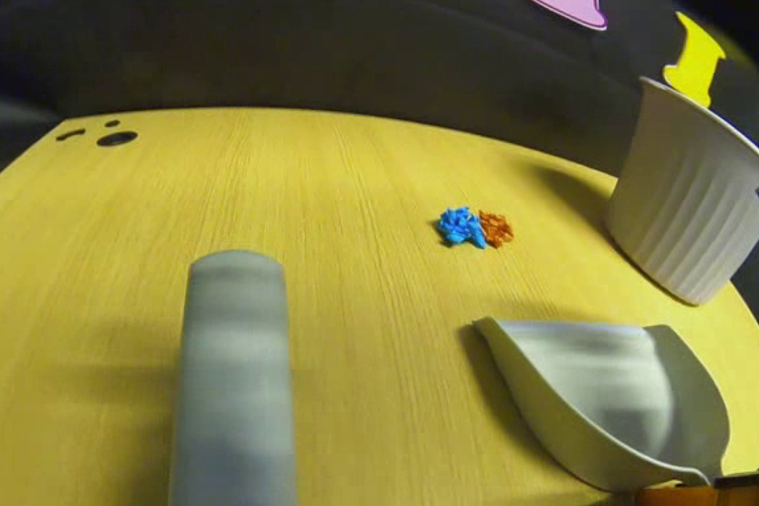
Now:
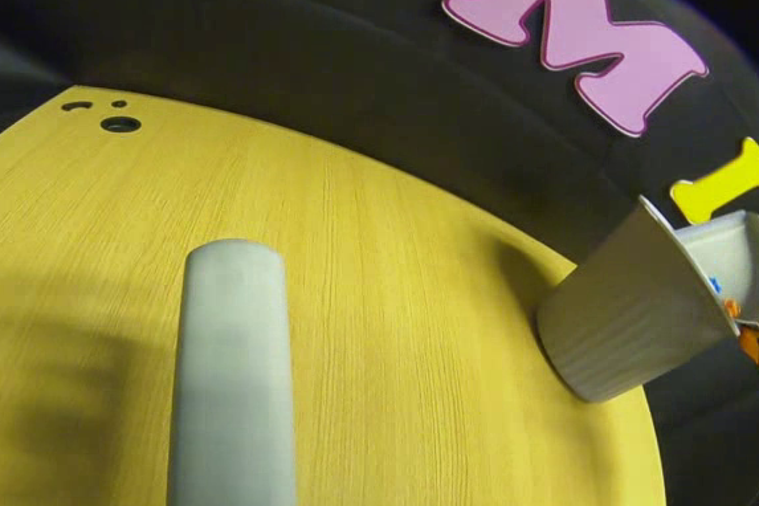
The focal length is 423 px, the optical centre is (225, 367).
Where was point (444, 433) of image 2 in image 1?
hidden
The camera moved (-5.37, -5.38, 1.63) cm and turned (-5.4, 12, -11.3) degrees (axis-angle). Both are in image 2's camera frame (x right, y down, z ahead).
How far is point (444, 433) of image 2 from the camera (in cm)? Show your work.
Match in image 1: hidden, so can't triangulate
Estimated depth ~ 31.8 cm
